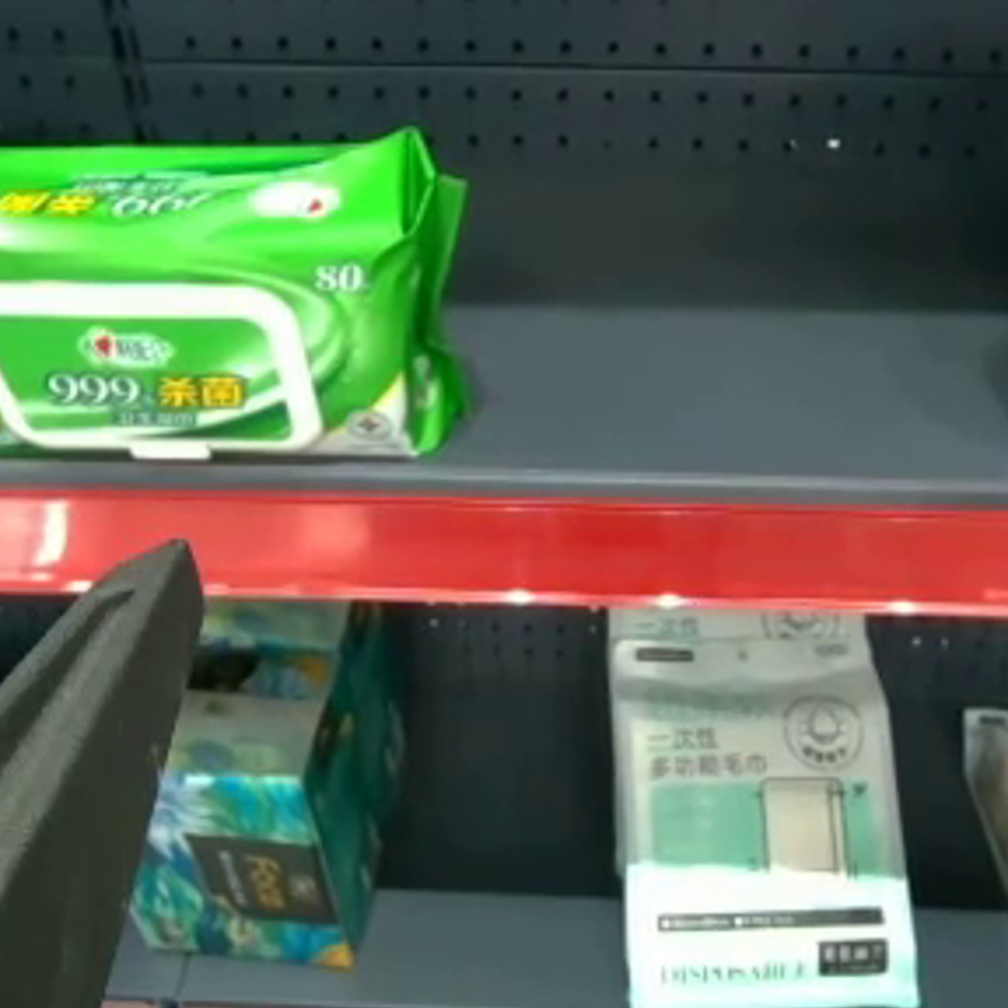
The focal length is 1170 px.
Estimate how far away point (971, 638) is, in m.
0.823
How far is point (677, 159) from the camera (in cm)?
62.4
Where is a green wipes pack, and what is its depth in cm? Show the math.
Pixel: (155, 302)
Opposite edges: (135, 149), (140, 457)
Apparent size = sqrt((140 - 135)^2 + (457 - 149)^2) = 308 px
Actual size: about 10.3 cm
Depth = focal length * actual size / apparent size = 1170 * 10.3 / 308 = 39.1 cm
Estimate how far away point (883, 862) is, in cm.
69.5
